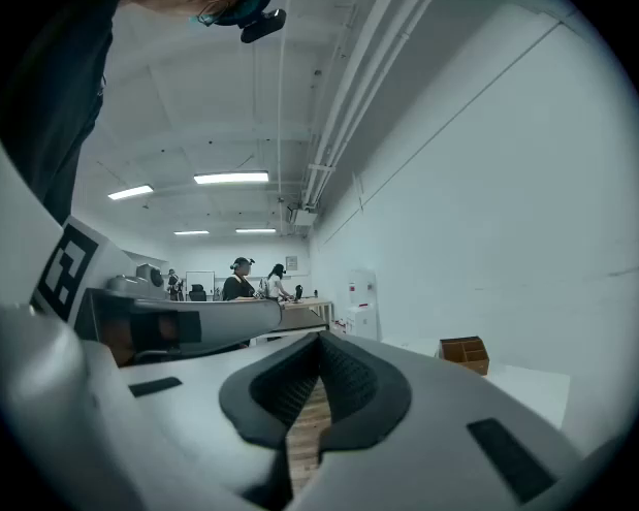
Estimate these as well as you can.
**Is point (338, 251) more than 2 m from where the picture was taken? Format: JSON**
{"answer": true}

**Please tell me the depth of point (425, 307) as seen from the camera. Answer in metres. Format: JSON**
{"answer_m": 1.04}

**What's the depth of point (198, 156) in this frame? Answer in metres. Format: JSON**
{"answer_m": 2.27}

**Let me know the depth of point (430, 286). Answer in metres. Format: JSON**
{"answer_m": 1.01}

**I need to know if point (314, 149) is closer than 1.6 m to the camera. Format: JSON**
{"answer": false}

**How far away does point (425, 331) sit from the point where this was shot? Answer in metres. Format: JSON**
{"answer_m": 1.01}

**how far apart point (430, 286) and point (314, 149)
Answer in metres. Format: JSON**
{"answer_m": 2.37}

